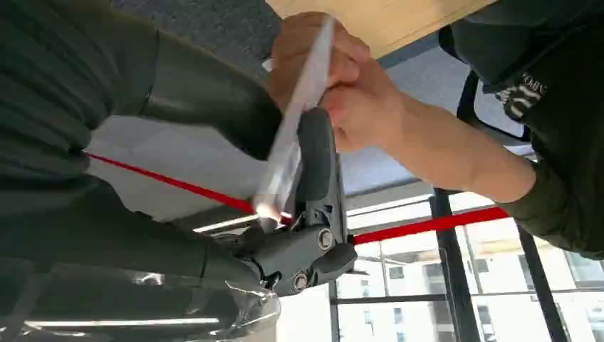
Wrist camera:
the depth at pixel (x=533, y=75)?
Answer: The depth is 29.8 in.
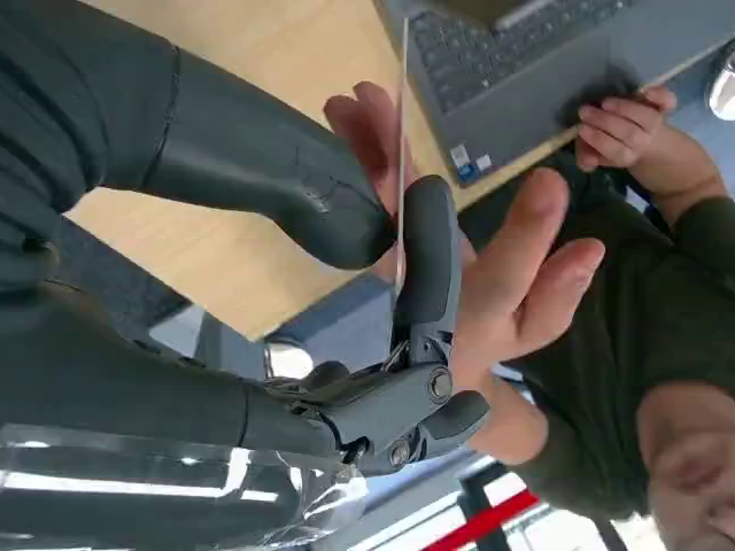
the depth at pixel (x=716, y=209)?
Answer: The depth is 26.2 in.
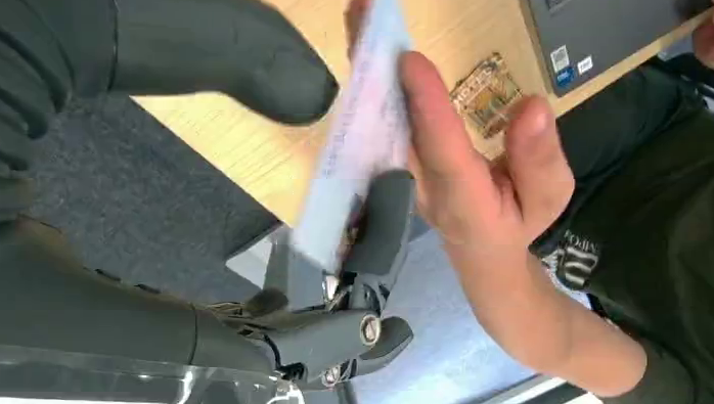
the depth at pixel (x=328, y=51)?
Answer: The depth is 18.4 in.
